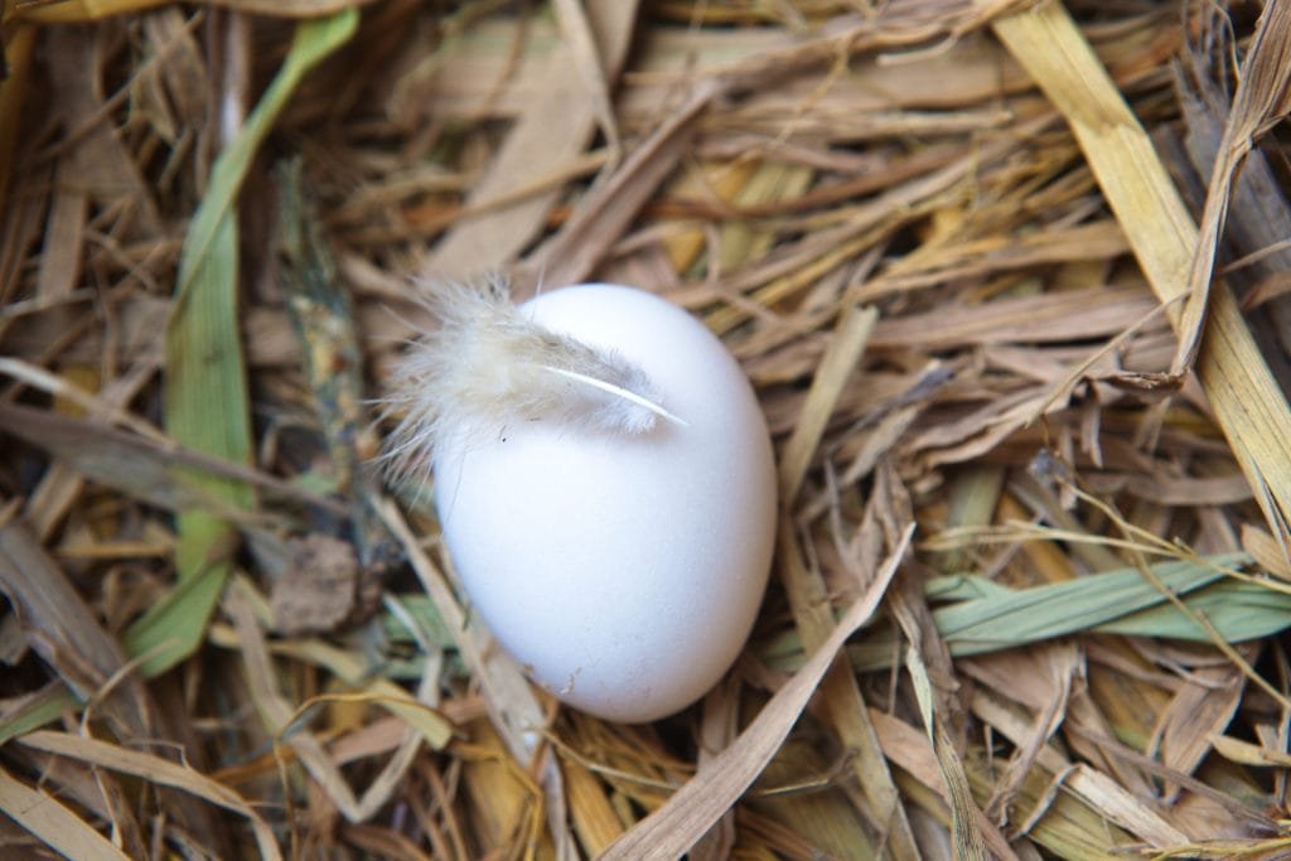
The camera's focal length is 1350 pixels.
Input: Camera-wise, the spot at [179, 325] or the feather at [506, 381], which is closer?
Output: feather at [506, 381]
Input: How much is the distance from the feather at [506, 381] to the white egg at [620, 521] in cm?
Output: 2.2
Input: How far back from the lens is the white egg at [620, 521] in cm?
Output: 16.5
Input: From the spot at [179, 325], how far is the spot at [395, 40] in cm?
Output: 5.9
Input: Depth reading at the spot at [395, 40] in cm?
Output: 22.1
